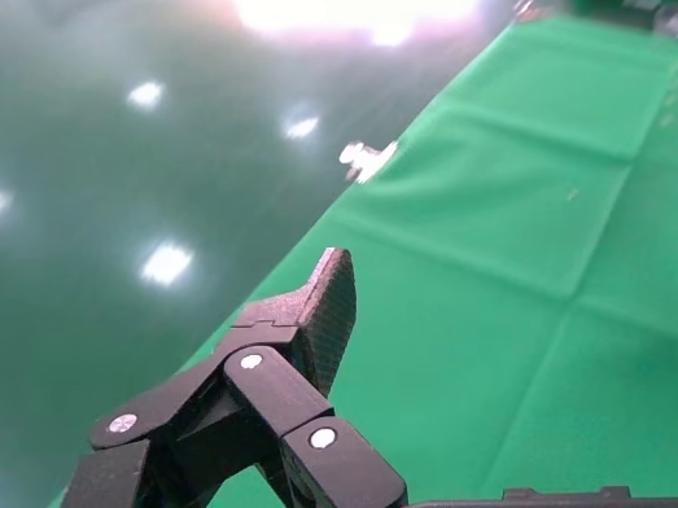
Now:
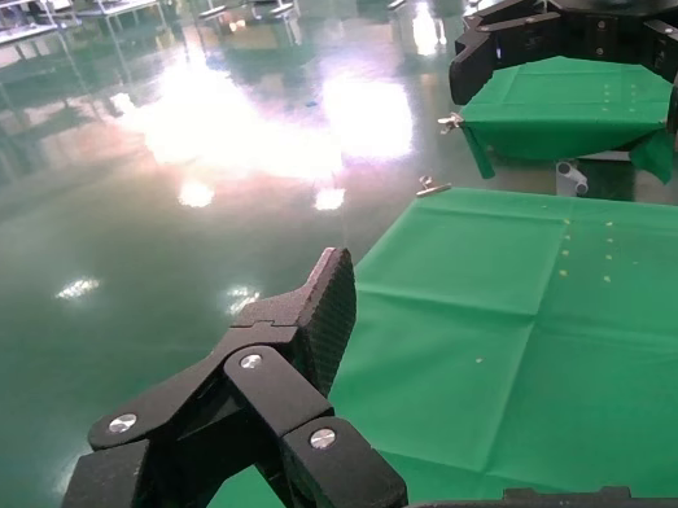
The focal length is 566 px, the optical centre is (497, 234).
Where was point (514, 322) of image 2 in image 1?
[610, 163]
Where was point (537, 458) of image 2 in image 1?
[625, 298]
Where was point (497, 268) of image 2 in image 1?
[595, 107]
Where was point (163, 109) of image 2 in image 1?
out of view
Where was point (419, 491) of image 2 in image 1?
[505, 311]
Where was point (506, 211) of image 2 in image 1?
[608, 48]
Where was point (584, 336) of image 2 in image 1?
out of view
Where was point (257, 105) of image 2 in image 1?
out of view
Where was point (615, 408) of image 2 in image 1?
out of view
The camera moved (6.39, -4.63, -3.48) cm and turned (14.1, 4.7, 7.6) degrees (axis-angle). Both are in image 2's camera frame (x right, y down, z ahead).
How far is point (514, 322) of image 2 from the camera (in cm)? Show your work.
In image 1: (610, 163)
Lens distortion: small
Corrected for the turn = (610, 163) rotated by (-14.1, -4.7, -7.6) degrees = (561, 292)
Disparity in x = 561 − 514 = 47 px
Pixels from centre = 561 − 497 = 64 px
Depth = (focal length × move right − pixels from centre × move ahead) ÷ disparity = (566 × 6.39 − 64 × (-3.48)) ÷ 47 = (3616.74 − (-222.72)) ÷ 47 = 3839.46 ÷ 47 = 81.7 cm
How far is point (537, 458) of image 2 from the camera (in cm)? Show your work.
In image 1: (625, 298)
Lens distortion: small
Corrected for the turn = (625, 298) rotated by (-14.1, -4.7, -7.6) degrees = (600, 428)
Disparity in x = 600 − 537 = 63 px
Pixels from centre = 600 − 497 = 103 px
Depth = (focal length × move right − pixels from centre × move ahead) ÷ disparity = (566 × 6.39 − 103 × (-3.48)) ÷ 63 = (3616.74 − (-358.44)) ÷ 63 = 3975.18 ÷ 63 = 63.1 cm
